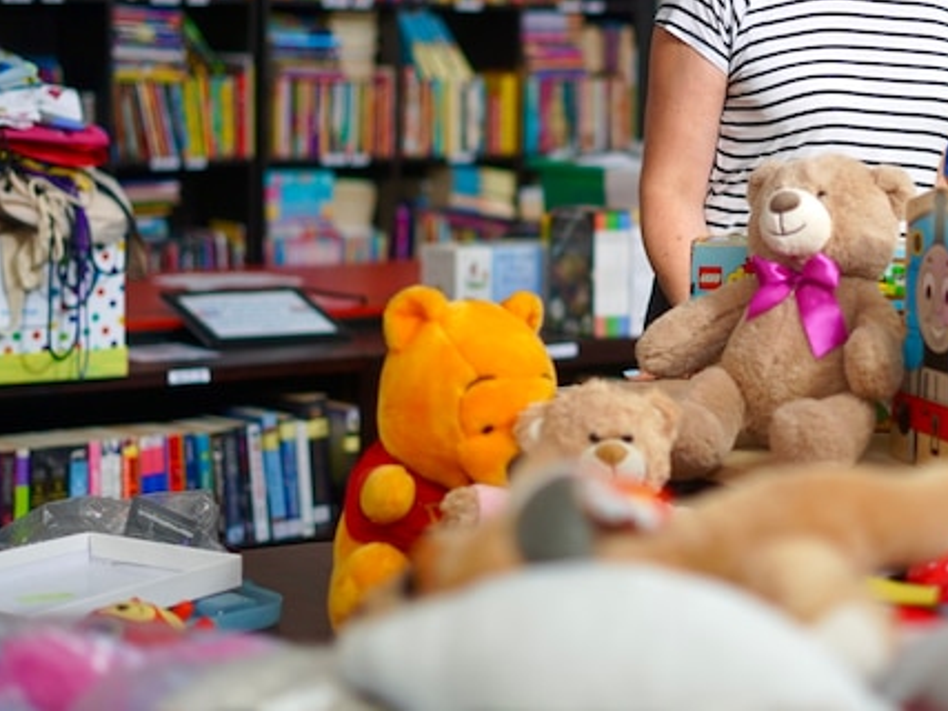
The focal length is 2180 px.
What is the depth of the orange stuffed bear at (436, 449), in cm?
181.6
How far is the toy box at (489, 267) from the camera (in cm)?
437.1
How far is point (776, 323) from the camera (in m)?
1.900
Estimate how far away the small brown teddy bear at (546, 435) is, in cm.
172.7
